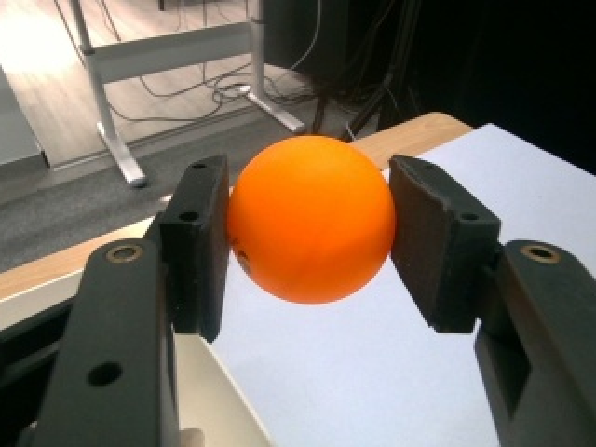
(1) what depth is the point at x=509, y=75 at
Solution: approximately 1.396 m
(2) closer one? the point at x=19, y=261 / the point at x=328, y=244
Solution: the point at x=328, y=244
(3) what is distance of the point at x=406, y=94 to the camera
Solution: approximately 1.677 m
